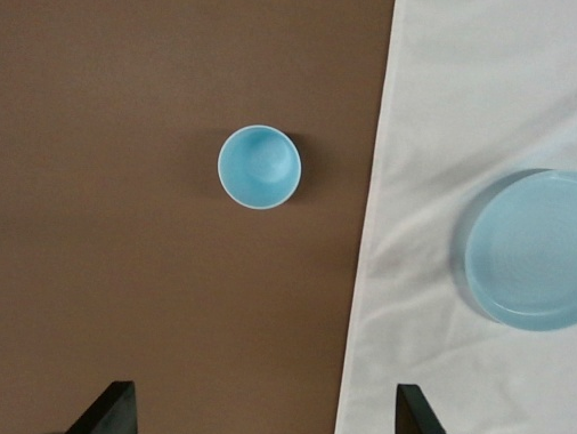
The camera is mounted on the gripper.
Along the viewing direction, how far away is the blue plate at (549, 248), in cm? about 49.2 centimetres
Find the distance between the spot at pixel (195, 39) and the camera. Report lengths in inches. about 18.6 inches
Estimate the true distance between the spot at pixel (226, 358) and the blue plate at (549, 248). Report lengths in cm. about 40.3 centimetres
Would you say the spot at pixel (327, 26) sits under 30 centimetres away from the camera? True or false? false
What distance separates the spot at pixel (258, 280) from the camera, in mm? about 524 millimetres
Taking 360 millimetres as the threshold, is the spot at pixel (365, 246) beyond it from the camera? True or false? true
